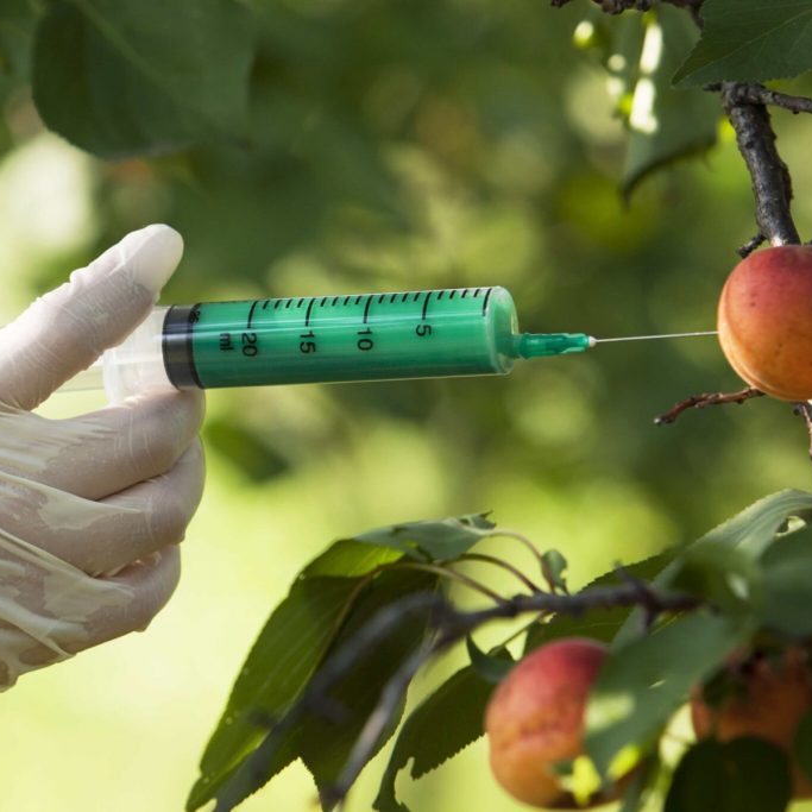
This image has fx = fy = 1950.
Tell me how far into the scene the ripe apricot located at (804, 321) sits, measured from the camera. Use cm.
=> 41.6
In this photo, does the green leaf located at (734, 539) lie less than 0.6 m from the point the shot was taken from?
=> Yes.
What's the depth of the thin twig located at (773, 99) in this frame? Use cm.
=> 46.2
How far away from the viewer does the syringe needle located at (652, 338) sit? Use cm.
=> 52.4
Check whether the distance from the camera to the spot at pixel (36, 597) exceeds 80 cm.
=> No.
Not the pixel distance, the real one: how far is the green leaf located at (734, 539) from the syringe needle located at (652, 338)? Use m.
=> 0.106
